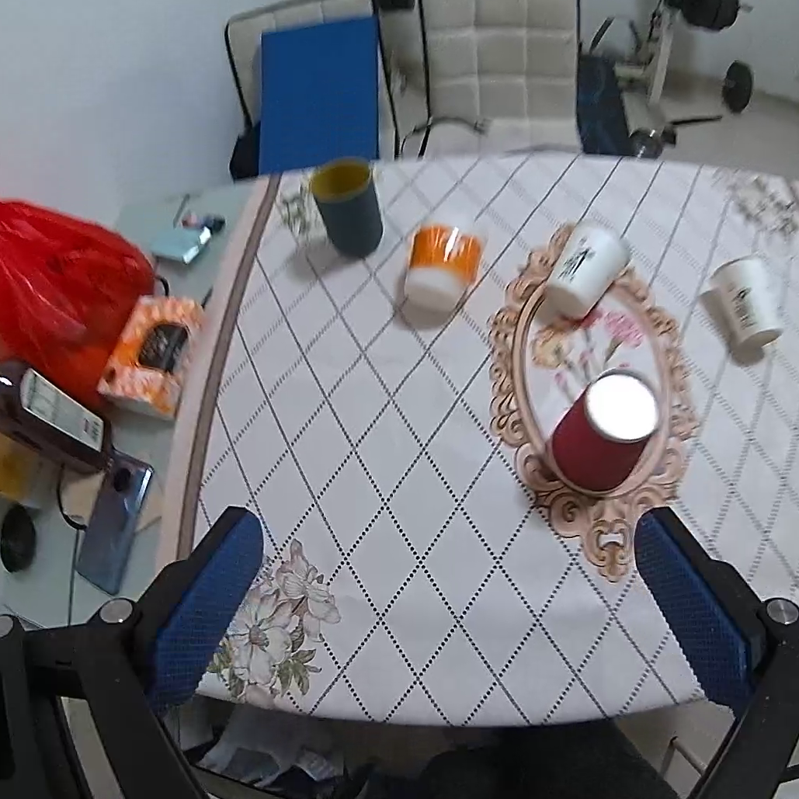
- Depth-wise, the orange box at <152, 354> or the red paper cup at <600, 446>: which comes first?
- the red paper cup
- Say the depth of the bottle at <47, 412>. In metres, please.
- 0.370 m
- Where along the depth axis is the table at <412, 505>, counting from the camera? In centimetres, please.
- 43.5 cm
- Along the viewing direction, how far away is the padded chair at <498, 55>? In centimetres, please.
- 105.6 cm
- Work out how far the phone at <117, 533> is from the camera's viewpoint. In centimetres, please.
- 42.1 cm
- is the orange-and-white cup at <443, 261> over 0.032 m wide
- yes
